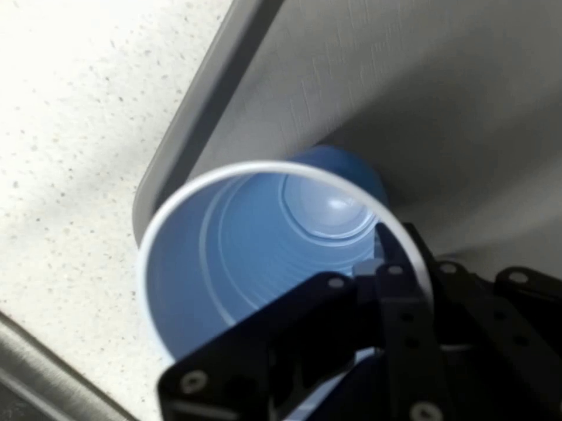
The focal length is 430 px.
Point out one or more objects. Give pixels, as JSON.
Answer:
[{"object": "blue cup", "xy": [257, 245]}]

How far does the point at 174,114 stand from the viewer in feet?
0.80

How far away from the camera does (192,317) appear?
17.2 centimetres

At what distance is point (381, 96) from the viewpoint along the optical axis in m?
0.23

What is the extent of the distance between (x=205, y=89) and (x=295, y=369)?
0.514 ft

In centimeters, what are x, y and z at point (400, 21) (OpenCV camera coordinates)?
(6.3, -10.0, 22.0)

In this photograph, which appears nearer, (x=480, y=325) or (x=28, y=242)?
(x=480, y=325)

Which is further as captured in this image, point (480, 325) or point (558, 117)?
point (558, 117)

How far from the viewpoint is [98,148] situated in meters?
0.25

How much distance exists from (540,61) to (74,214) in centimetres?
28.3

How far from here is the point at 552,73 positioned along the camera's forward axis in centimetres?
23.0

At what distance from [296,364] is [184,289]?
0.07 meters

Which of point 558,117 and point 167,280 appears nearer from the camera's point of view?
point 167,280

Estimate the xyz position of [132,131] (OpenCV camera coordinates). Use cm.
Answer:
(-8.2, -4.4, 24.6)

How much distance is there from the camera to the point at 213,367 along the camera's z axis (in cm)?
9.1

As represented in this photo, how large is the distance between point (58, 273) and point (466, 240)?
262 millimetres

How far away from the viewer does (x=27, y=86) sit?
0.779 feet

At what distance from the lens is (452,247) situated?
0.27 meters
